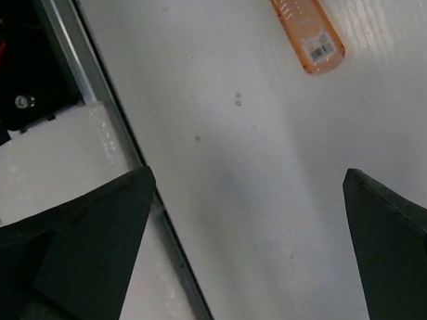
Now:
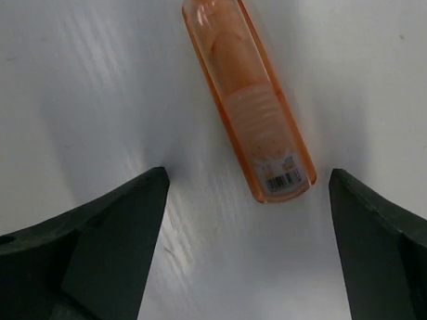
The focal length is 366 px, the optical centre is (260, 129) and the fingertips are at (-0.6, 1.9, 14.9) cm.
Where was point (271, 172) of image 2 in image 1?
[312, 46]
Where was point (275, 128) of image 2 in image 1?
[310, 16]
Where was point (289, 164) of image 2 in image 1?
[323, 39]
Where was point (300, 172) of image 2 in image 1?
[331, 44]
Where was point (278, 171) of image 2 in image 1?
[316, 44]
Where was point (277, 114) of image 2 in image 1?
[311, 8]
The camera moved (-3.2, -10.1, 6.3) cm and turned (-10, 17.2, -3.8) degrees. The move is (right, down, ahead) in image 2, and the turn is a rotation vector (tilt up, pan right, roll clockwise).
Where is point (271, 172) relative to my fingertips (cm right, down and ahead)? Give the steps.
Same point in image 1: (312, 46)
Lens distortion: small
Corrected for the turn = (312, 46) rotated by (10, -17.2, 3.8) degrees = (209, -25)
Parallax in y = -25 - 172 = -197 px
Pixels from centre = -25 - 129 = -154 px
Depth = (focal length * move down - pixels from centre * move ahead) / parallax = (366 * (-10.1) - (-154) * 6.3) / (-197) = (-3696.6 - (-970.2)) / (-197) = -2726.4 / (-197) = 13.8 cm
Right of the camera = (x - centre x) * depth / focal length = (271 - 260) * 13.8 / 366 = 0.4 cm
Down from the camera = (y - centre y) * depth / focal length = (172 - 129) * 13.8 / 366 = 1.6 cm
Offset = (right, down, depth) - fingertips = (0.4, 1.6, 13.8) - (-0.6, 1.9, 14.9) = (1.0, -0.3, -1.1) cm
If I closed now, would that point be between the fingertips? yes
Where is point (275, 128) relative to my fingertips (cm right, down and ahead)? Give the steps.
Same point in image 1: (310, 16)
Lens distortion: small
Corrected for the turn = (310, 16) rotated by (10, -17.2, 3.8) degrees = (209, -59)
Parallax in y = -59 - 128 = -187 px
Pixels from centre = -59 - 129 = -188 px
Depth = (focal length * move down - pixels from centre * move ahead) / parallax = (366 * (-10.1) - (-188) * 6.3) / (-187) = (-3696.6 - (-1184.4)) / (-187) = -2512.2 / (-187) = 13.4 cm
Right of the camera = (x - centre x) * depth / focal length = (275 - 260) * 13.4 / 366 = 0.5 cm
Down from the camera = (y - centre y) * depth / focal length = (128 - 129) * 13.4 / 366 = 0.0 cm
Offset = (right, down, depth) - fingertips = (0.5, 0.0, 13.4) - (-0.6, 1.9, 14.9) = (1.1, -1.9, -1.5) cm
If I closed now, would that point be between the fingertips? no
